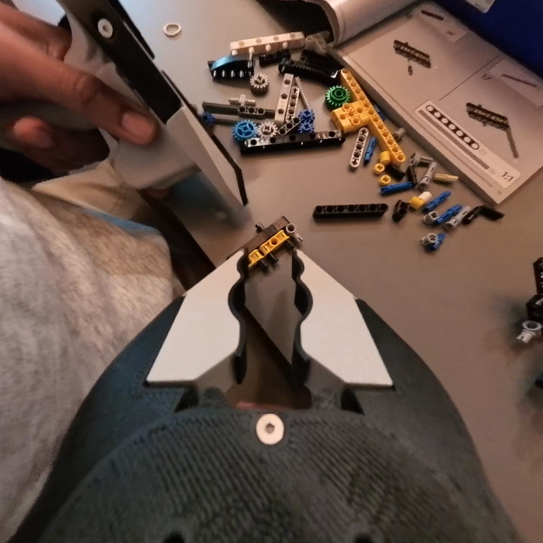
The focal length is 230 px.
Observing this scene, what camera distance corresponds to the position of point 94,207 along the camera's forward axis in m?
0.174

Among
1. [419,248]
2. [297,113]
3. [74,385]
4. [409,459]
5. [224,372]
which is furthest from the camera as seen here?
[297,113]

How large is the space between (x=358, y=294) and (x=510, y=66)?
0.842 ft

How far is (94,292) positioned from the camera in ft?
0.419

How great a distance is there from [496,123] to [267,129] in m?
0.191

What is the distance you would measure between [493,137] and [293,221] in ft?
0.593

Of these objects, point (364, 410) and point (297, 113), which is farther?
point (297, 113)

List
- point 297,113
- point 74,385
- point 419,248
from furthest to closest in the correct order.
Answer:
point 297,113
point 419,248
point 74,385

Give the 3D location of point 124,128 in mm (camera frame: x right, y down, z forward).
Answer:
(-78, -76, 121)

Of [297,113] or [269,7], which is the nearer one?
[297,113]

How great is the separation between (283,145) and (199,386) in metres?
0.187

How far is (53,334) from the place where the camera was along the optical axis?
4.01 inches

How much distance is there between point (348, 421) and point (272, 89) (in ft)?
0.835

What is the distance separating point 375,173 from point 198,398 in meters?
0.199

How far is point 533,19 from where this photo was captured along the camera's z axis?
0.611 feet

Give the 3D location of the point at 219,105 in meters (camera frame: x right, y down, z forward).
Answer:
(-0.045, -0.144, 0.198)

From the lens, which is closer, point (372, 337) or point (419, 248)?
point (372, 337)

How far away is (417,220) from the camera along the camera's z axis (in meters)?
0.177

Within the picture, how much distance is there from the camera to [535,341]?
6.06 inches

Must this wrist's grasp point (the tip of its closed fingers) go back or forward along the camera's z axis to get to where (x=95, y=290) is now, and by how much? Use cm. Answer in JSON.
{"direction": "back", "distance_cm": 2.4}

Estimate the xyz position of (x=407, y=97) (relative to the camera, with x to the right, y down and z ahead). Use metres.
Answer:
(0.117, -0.149, 0.196)

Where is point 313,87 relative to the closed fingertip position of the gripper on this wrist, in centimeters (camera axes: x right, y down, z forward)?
(3.8, -15.4, 5.6)

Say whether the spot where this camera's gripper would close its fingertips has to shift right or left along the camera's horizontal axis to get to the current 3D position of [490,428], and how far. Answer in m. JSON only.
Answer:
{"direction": "right", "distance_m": 0.137}

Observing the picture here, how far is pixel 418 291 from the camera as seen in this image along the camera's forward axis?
164 millimetres

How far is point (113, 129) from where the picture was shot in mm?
122

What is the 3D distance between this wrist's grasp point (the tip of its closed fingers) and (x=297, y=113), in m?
0.136

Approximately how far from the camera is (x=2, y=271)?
0.092 metres
